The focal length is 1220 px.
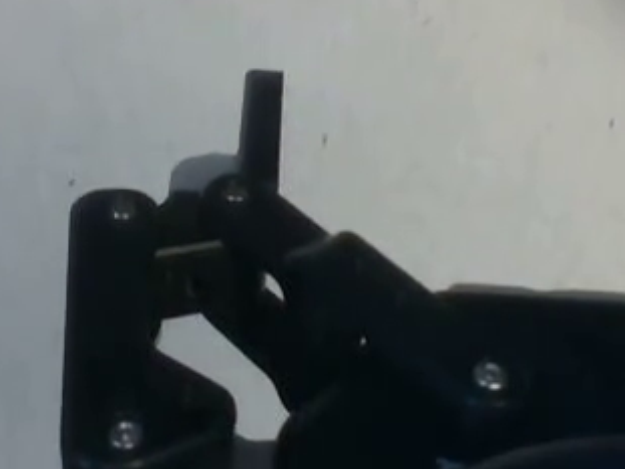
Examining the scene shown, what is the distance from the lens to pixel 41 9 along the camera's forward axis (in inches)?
20.13

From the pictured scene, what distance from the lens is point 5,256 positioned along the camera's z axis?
563 millimetres

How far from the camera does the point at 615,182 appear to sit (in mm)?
547

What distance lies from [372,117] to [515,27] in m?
0.07

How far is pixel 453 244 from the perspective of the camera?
22.10 inches

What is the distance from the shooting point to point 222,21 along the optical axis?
0.51 m

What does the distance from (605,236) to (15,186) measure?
0.27 metres

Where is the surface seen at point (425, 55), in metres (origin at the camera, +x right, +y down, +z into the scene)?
(0.048, -0.076, 0.521)

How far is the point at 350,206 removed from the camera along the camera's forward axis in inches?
21.75

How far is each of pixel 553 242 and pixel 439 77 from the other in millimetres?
98

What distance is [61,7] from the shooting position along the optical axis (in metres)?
0.51

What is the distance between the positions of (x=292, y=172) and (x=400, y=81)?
63 millimetres

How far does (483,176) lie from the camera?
0.55 meters

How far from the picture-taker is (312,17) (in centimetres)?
51.3

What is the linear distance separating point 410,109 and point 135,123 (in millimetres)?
120

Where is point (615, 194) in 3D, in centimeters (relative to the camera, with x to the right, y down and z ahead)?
(13.7, -1.8, 55.0)

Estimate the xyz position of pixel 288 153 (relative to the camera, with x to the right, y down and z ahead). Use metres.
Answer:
(-0.011, -0.035, 0.540)

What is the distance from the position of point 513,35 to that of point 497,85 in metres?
0.02
